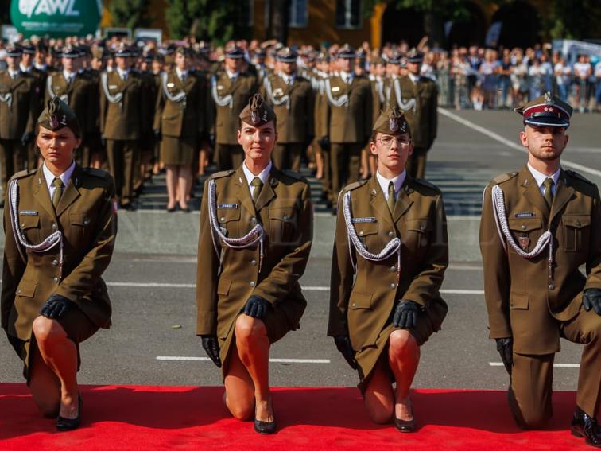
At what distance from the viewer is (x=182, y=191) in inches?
629

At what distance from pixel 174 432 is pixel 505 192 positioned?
87.2 inches

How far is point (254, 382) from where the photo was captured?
265 inches

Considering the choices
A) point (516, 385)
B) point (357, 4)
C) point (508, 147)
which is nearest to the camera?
point (516, 385)

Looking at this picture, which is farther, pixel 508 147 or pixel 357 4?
pixel 357 4

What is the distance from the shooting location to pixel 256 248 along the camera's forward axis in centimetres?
695

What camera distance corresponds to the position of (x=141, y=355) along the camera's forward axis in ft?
29.5

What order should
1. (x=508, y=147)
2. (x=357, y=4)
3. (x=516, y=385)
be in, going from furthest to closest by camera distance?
(x=357, y=4)
(x=508, y=147)
(x=516, y=385)

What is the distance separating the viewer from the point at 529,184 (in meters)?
6.81

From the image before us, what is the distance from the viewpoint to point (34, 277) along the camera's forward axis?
6813 mm

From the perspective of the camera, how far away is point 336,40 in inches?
2295

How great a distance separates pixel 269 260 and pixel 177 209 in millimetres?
9323

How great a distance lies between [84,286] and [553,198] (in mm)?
2589

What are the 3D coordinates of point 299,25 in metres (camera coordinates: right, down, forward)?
(-0.06, -9.42, 58.47)

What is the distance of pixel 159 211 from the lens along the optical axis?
632 inches

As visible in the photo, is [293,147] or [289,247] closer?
[289,247]

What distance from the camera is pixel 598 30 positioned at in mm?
53656

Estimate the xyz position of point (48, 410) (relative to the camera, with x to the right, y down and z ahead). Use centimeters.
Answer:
(-137, 101, 675)

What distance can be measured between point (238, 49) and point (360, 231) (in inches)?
378

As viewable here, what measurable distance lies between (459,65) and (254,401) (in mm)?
30554

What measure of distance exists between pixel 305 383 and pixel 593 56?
31671 millimetres

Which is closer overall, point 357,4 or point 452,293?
point 452,293

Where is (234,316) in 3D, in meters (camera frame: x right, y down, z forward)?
(-0.36, 0.51, 6.88)
